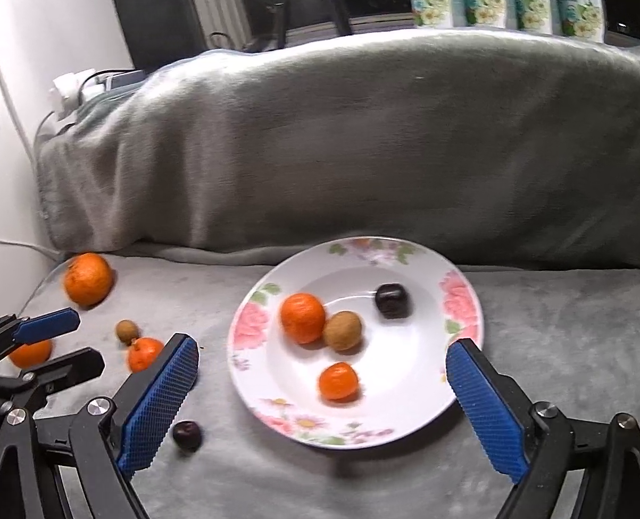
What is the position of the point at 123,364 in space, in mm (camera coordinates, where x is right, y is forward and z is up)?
(-192, 267, -104)

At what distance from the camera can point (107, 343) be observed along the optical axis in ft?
0.958

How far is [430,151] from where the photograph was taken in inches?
8.60

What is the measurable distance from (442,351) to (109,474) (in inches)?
7.79

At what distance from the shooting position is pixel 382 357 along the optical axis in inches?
8.83

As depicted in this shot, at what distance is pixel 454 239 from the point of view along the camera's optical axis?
0.262 metres

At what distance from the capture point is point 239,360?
0.217 m

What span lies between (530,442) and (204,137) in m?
0.297

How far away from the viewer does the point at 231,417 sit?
21.3 cm

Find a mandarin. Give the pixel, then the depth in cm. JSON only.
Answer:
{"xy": [302, 316], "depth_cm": 23.0}

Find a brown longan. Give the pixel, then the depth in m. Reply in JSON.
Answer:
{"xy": [342, 331], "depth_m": 0.223}

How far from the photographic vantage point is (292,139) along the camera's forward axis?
9.44 inches

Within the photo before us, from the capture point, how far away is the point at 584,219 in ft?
0.668

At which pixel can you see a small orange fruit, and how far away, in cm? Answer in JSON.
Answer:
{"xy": [338, 382], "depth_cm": 19.7}

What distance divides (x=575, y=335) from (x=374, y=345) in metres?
0.159

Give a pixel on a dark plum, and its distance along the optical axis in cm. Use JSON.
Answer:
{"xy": [391, 300], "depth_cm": 23.8}

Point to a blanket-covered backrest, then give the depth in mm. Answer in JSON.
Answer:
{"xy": [371, 143], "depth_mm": 227}

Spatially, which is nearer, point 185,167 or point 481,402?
point 481,402

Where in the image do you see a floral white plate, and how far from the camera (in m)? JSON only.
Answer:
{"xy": [462, 302], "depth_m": 0.214}

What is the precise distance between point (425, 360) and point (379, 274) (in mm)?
87

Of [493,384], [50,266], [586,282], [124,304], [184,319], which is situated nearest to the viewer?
[493,384]

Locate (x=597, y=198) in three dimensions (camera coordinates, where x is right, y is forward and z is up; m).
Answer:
(0.221, 0.188, 0.047)

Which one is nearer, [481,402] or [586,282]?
[481,402]
